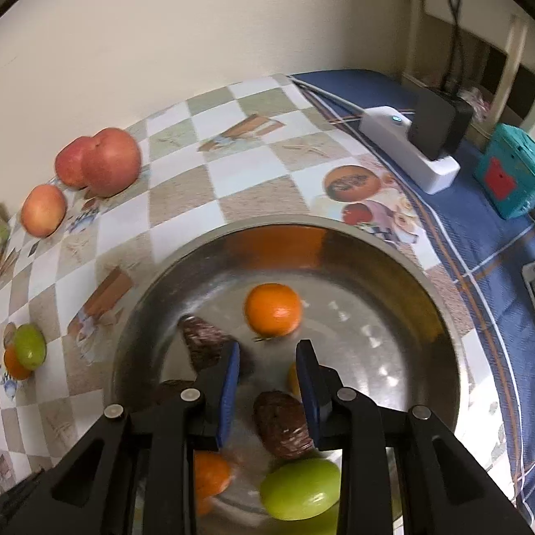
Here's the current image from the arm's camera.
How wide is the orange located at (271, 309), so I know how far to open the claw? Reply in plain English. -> Maybe 3.4 centimetres.
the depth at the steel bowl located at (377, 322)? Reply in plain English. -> The depth is 16.0 centimetres.
